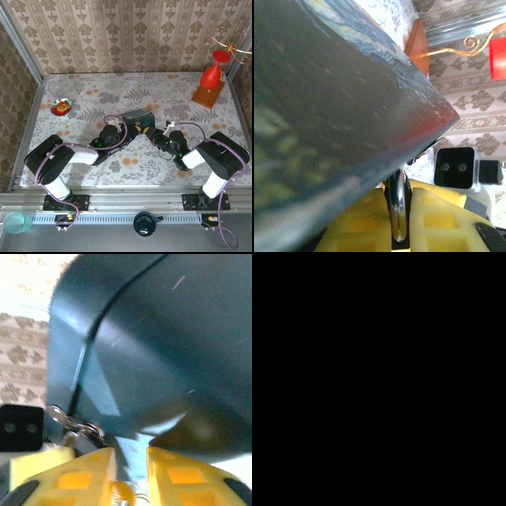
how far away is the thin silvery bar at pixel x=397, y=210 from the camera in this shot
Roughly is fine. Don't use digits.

Sixty-nine millimetres

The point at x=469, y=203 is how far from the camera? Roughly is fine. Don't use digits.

One hundred twenty-one millimetres

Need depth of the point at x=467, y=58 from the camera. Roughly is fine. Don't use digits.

Six hundred sixty-nine millimetres

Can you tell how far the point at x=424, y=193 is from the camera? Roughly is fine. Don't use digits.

Eighty-four millimetres

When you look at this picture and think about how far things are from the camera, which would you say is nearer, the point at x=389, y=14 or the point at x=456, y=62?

The point at x=389, y=14

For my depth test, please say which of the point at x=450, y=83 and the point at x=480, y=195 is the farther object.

The point at x=450, y=83

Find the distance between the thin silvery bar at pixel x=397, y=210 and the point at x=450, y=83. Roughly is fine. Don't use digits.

Six hundred eighty-three millimetres

